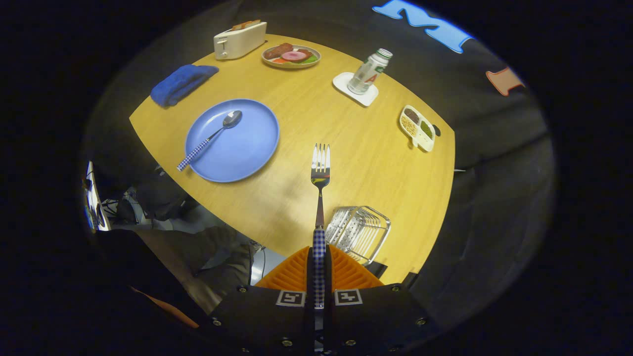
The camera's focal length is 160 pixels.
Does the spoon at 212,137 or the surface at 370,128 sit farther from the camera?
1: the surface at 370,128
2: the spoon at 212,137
1
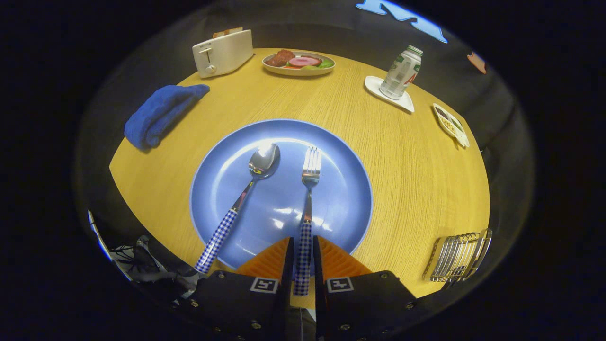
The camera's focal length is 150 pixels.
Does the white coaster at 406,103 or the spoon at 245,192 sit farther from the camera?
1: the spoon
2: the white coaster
2
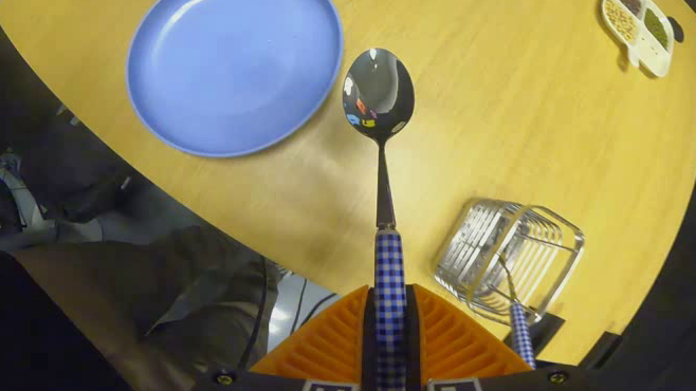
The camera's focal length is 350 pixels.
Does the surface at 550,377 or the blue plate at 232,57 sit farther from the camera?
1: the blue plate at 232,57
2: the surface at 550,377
1
